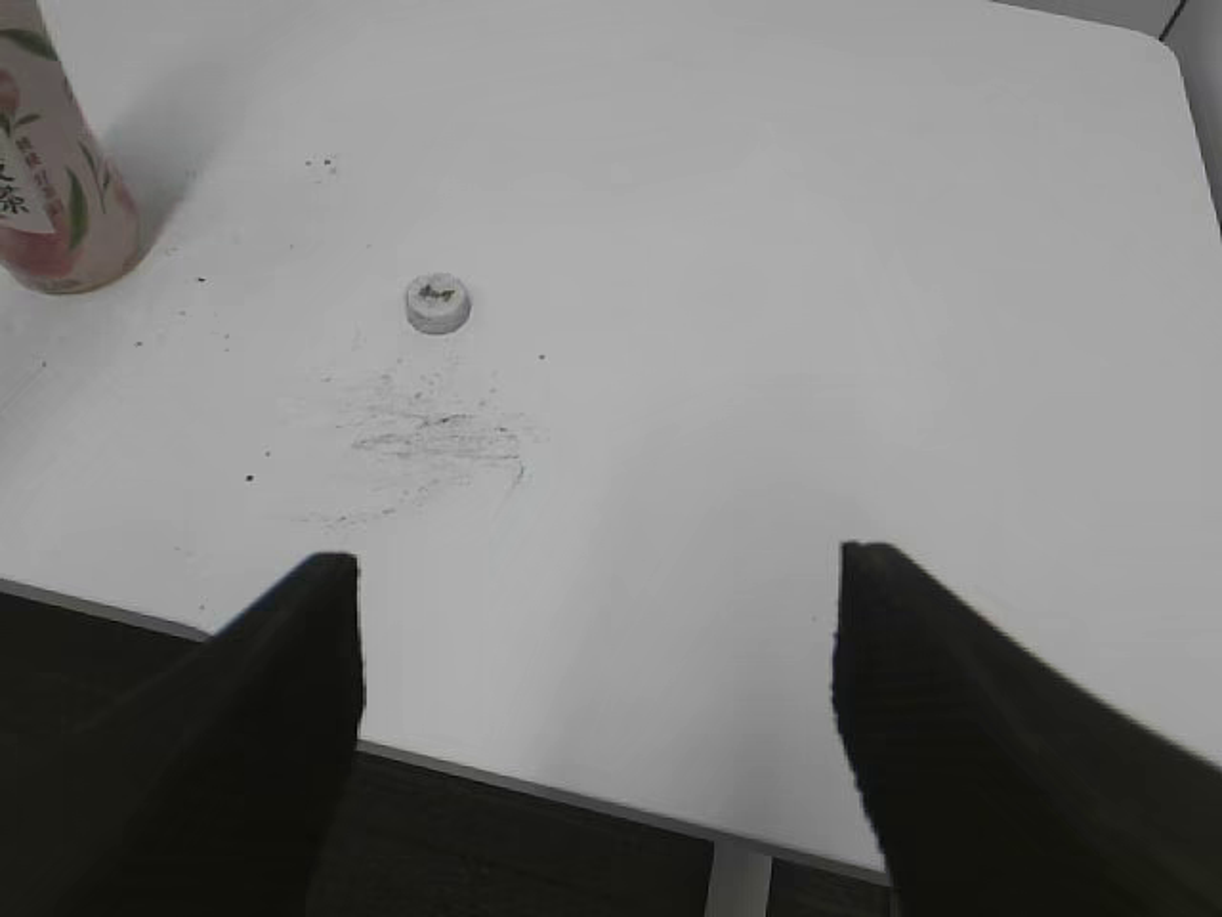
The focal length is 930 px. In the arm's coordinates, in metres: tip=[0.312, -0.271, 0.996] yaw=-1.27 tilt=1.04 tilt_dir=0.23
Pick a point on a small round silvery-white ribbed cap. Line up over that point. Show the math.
Small round silvery-white ribbed cap: at (440, 300)
Going straight down, the gripper lands at: (505, 903)
Error right in the picture ≈ -0.045 m
Error up in the picture ≈ 0.255 m
Picture right, in the arm's axes = (cos(yaw), sin(yaw)) = (cos(-1.27), sin(-1.27)) = (0.296, -0.955)
Picture up, in the arm's axes = (-sin(yaw), cos(yaw)) = (0.955, 0.296)
Move = error right * picture right + error up * picture up = -0.045 * (0.296, -0.955) + 0.255 * (0.955, 0.296) = (0.230, 0.118) m
Goal = tip + move = (0.312, -0.271) + (0.230, 0.118) = (0.542, -0.153) m
Distance to move = sqrt(0.230^2 + 0.118^2) = 0.259 m
Lined up already (within 0.02 m)? 0.259 >= 0.02, so no
